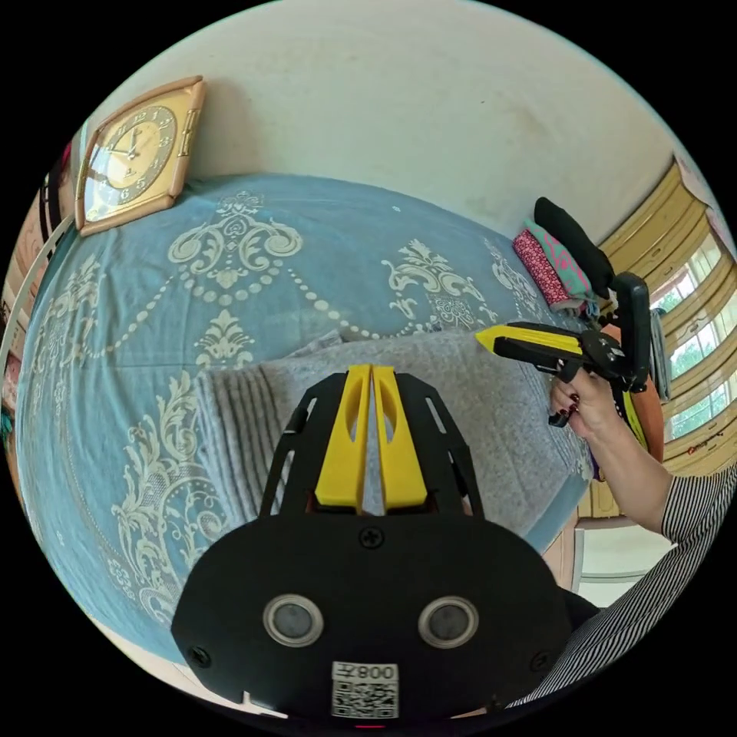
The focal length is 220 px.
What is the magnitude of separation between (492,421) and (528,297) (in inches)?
23.43

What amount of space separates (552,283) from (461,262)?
1.602 feet

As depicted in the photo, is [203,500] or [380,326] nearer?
[203,500]

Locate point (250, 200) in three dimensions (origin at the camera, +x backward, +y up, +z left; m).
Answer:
(-0.362, 0.410, 0.284)

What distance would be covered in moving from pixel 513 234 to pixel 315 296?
1.111 metres

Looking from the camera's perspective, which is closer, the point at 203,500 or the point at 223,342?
the point at 203,500

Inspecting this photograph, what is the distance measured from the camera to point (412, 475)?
0.067m

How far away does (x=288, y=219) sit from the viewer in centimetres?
37.1

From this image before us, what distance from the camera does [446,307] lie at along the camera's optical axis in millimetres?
416

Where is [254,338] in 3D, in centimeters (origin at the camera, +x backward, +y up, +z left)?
(-26.5, 4.7, 15.8)

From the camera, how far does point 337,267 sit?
35.9 centimetres

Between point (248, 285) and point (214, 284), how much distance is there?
0.193 feet

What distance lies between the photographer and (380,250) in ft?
1.365

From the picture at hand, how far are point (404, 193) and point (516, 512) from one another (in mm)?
930

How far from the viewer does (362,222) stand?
0.439 metres

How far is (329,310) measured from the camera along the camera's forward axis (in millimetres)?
320

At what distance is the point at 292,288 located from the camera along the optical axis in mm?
313

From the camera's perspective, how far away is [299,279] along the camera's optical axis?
0.324 m

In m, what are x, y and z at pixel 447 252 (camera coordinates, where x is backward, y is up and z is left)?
(-0.514, 0.334, -0.210)

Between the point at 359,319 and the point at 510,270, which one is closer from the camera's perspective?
the point at 359,319

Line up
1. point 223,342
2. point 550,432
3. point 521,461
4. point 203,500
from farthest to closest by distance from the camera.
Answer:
point 550,432, point 521,461, point 223,342, point 203,500

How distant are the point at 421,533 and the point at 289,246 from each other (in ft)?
1.447

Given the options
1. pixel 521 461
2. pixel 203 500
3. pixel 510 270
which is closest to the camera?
pixel 203 500
